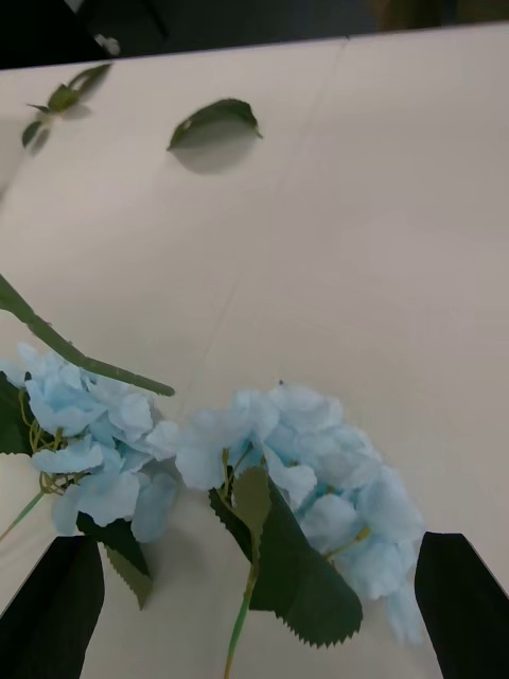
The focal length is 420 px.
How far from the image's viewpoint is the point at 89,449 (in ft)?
0.894

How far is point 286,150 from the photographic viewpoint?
378 millimetres

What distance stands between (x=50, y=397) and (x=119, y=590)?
0.154m

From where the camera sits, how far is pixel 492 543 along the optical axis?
0.741ft

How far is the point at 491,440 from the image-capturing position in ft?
0.793

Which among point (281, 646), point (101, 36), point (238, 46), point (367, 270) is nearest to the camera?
point (281, 646)

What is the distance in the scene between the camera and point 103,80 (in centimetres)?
54.9

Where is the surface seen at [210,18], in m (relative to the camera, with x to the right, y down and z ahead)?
(-0.164, -1.371, 1.751)

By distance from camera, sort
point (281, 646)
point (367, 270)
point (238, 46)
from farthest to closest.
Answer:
point (238, 46)
point (367, 270)
point (281, 646)

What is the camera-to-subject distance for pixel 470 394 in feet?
0.834

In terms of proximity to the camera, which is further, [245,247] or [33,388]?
[245,247]

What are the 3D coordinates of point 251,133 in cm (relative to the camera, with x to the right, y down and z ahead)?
(0.3, -20.2, 40.3)

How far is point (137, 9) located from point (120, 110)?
81.28 inches

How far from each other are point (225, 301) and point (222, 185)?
0.124 m

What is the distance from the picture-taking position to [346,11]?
1.453 m

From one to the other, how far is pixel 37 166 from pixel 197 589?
54.0 cm

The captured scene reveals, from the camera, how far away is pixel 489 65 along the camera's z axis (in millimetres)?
321

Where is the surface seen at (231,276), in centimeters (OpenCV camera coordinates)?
(-1.5, -5.5, 35.8)

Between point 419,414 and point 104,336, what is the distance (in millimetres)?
283

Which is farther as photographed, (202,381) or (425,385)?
(202,381)

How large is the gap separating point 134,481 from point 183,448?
0.072 metres

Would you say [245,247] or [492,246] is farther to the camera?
[245,247]

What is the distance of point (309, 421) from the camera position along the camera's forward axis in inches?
8.74
